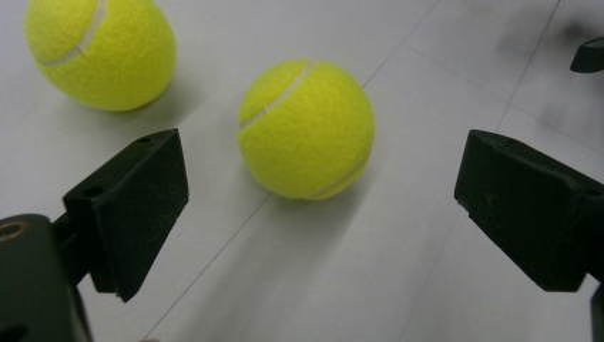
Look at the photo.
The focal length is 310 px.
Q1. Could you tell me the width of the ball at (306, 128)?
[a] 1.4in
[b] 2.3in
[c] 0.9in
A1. [b]

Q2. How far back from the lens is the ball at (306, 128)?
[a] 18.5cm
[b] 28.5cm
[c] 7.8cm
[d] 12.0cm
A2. [d]

